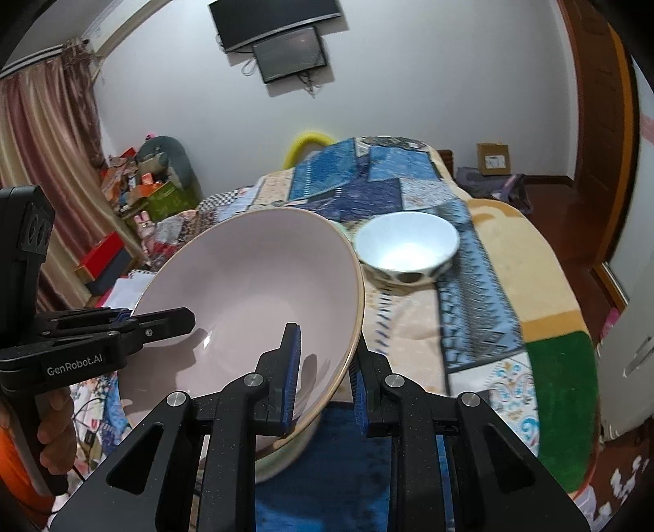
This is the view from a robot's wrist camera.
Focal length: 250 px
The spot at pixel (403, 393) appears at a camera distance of 6.8 cm.
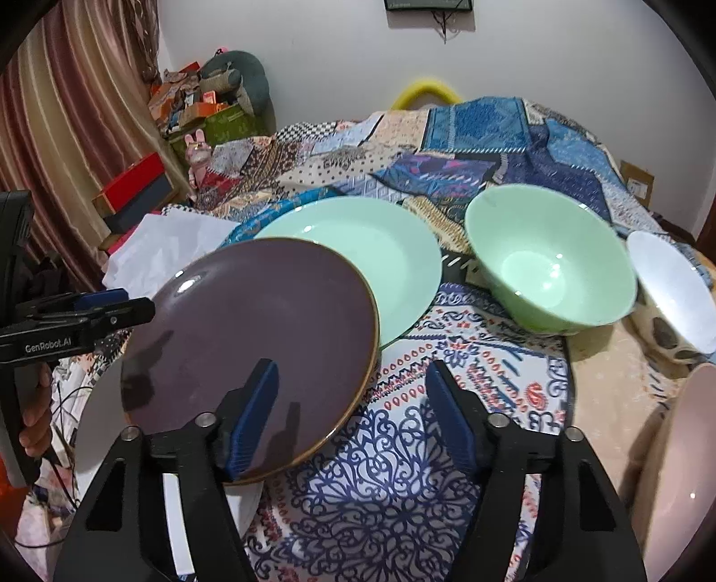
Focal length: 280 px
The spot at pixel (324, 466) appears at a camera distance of 13.2 cm.
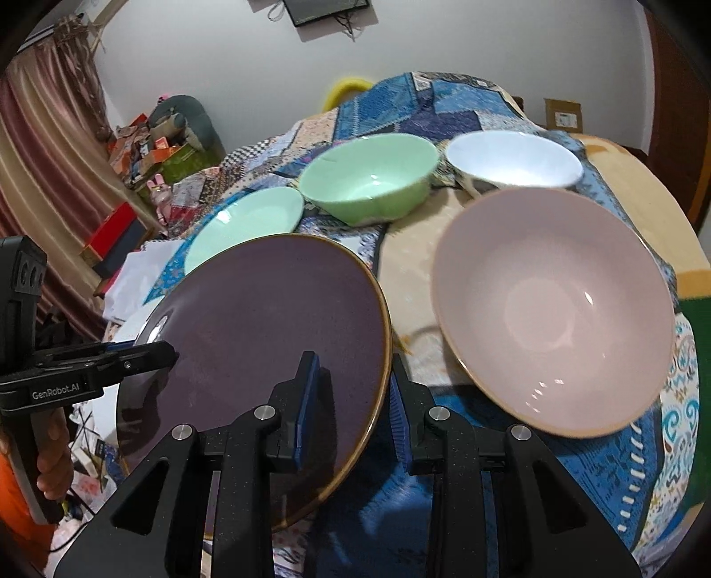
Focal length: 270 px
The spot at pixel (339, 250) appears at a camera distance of 15.5 cm.
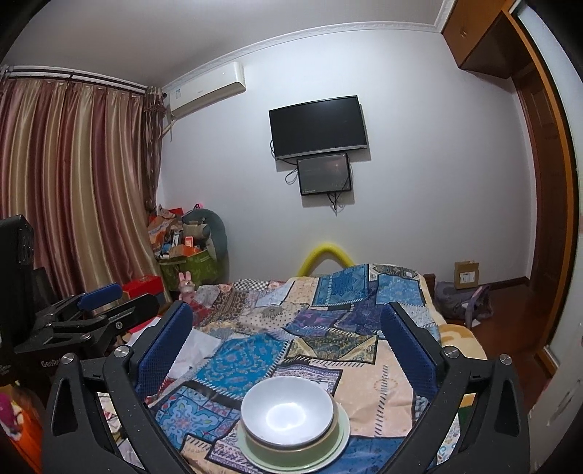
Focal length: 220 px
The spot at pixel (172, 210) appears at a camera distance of 214.1 cm.
